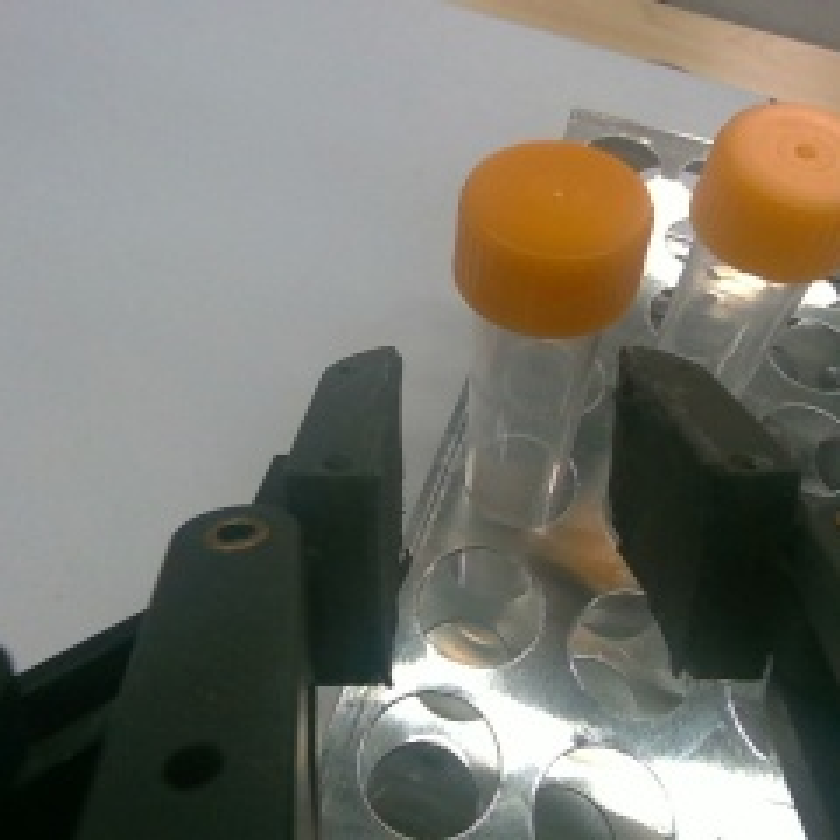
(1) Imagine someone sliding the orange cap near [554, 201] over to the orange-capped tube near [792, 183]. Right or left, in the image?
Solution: Right.
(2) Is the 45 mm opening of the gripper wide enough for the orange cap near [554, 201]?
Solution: Yes.
